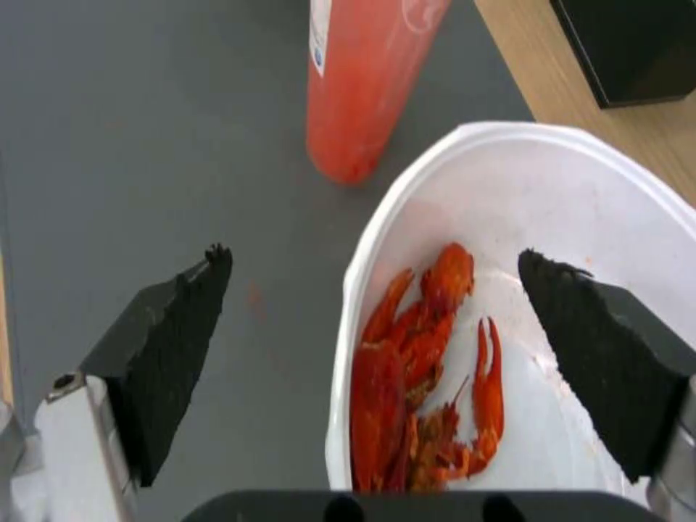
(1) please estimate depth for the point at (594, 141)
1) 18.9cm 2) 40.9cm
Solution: 1
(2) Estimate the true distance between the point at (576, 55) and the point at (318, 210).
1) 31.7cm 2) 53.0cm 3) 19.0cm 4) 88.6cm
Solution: 1
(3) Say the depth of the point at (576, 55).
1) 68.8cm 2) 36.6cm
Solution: 2
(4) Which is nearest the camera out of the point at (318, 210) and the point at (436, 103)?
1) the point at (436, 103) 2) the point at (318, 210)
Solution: 2
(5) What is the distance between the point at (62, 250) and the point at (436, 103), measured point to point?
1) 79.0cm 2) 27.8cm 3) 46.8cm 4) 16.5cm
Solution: 2
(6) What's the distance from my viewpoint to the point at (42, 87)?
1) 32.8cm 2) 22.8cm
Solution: 2
